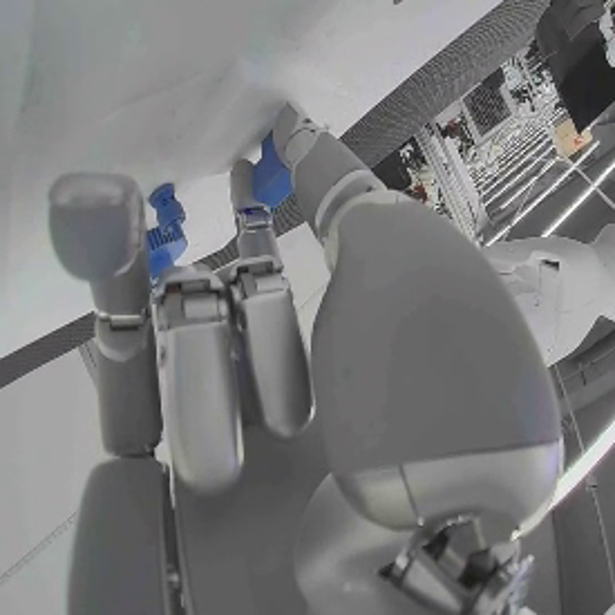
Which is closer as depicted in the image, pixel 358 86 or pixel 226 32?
pixel 226 32

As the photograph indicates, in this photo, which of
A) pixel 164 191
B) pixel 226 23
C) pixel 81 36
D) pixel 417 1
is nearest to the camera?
pixel 81 36

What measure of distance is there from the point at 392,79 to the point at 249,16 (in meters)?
0.14

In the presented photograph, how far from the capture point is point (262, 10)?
0.229 ft

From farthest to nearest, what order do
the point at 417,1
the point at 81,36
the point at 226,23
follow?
the point at 417,1 > the point at 226,23 > the point at 81,36

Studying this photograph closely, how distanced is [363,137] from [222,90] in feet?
0.81

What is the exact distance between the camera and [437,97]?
13.33 inches

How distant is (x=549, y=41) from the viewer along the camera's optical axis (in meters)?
1.27

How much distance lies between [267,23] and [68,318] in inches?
8.61

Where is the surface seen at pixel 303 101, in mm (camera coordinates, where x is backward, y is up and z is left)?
(-133, 81, 3)

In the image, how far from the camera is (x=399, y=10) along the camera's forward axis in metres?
0.09

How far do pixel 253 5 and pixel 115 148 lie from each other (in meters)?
0.06

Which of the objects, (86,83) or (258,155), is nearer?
(86,83)

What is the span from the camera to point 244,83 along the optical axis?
98mm

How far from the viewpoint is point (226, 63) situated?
8.3 centimetres

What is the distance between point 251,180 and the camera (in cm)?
14.1

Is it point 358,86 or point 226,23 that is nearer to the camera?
point 226,23

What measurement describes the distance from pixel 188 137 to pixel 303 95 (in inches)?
2.22

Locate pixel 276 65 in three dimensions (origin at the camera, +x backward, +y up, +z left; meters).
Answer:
(-0.099, 0.073, 0.013)

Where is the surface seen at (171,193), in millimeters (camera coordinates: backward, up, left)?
(-133, 42, 67)

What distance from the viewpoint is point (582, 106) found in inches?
66.83

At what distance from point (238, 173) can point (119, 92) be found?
0.256ft

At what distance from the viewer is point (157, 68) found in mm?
67
